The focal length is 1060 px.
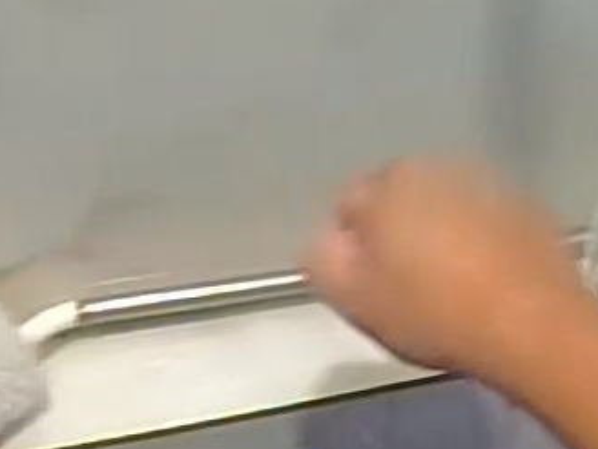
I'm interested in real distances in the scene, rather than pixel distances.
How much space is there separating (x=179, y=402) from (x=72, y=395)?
0.066 meters

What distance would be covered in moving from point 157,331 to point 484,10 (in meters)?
0.281

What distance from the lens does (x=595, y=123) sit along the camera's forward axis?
2.605 ft

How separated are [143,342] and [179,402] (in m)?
0.045

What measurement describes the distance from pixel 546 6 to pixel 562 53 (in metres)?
0.038

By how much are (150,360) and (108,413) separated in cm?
4.2

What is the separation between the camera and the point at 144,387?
669 mm

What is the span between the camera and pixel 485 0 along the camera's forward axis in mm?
561

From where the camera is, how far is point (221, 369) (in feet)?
2.214

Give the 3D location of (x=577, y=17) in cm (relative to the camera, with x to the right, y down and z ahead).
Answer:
(20.8, -15.5, 78.6)

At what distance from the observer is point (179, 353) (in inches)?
26.41

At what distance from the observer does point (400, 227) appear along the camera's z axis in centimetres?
41.6

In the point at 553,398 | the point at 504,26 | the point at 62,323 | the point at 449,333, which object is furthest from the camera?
the point at 62,323

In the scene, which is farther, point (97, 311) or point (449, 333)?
point (97, 311)

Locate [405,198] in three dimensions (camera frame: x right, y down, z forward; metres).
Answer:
(0.042, -0.010, 0.415)

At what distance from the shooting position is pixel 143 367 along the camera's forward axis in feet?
2.188

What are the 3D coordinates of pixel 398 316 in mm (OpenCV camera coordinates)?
(39, 36, 412)

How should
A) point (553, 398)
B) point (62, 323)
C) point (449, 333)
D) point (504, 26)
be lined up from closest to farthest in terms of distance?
point (553, 398)
point (449, 333)
point (504, 26)
point (62, 323)

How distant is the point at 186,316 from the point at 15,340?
4.48 inches

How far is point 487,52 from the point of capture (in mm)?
573

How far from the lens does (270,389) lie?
67.4 cm

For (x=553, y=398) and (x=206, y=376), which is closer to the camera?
(x=553, y=398)
